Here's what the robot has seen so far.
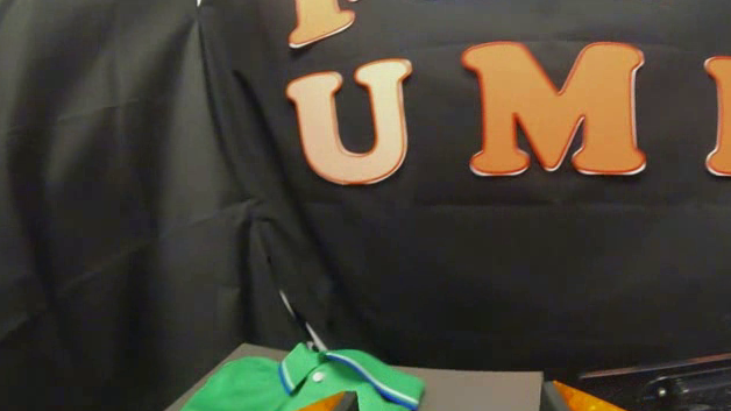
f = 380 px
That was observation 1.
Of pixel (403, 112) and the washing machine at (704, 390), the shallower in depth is the washing machine at (704, 390).
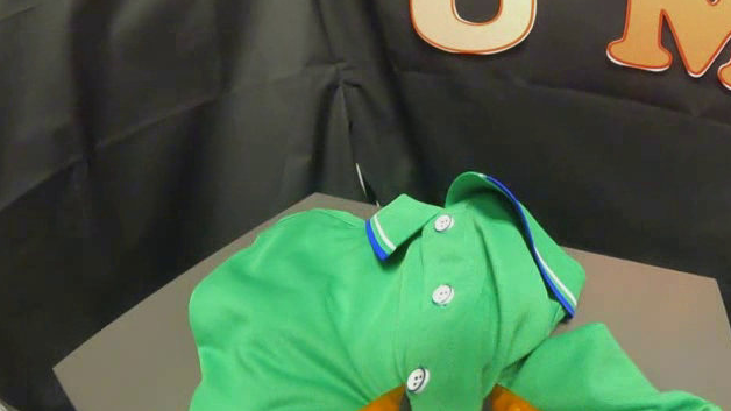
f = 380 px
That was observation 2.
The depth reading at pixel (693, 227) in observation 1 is 0.634 m.
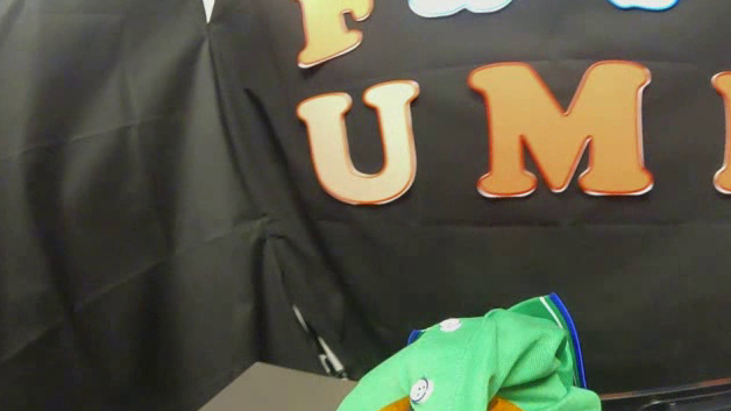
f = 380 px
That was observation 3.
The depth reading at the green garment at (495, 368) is 0.118 m.
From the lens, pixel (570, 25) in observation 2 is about 0.610 m away.
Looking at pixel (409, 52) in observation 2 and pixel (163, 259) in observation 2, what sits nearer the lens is pixel (163, 259) in observation 2.
